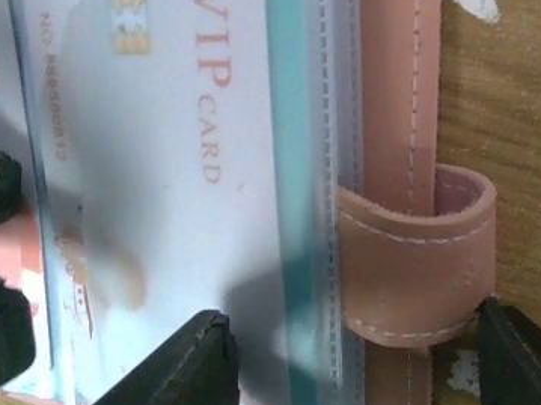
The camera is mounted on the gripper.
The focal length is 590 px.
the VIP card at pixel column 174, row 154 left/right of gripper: left
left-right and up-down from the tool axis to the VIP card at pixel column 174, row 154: left by 1.2 in, up by 1.1 in
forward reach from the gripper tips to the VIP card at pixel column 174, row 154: 0.5 in
